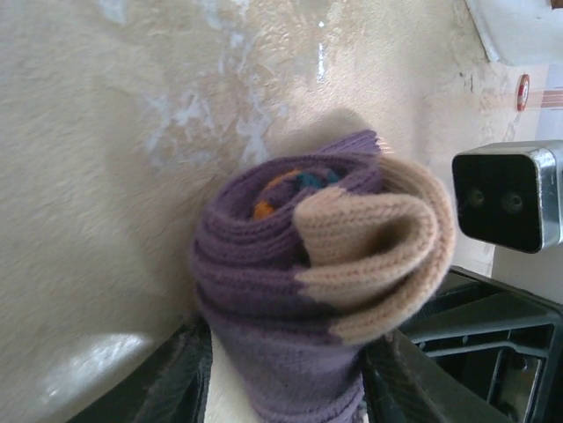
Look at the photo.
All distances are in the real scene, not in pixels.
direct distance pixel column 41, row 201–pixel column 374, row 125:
12.9 cm
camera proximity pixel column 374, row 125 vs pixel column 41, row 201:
pixel column 41, row 201
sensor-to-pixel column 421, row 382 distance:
5.8 cm
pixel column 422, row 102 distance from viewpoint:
18.7 cm
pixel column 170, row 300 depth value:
8.9 cm
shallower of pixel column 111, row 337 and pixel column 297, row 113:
pixel column 111, row 337
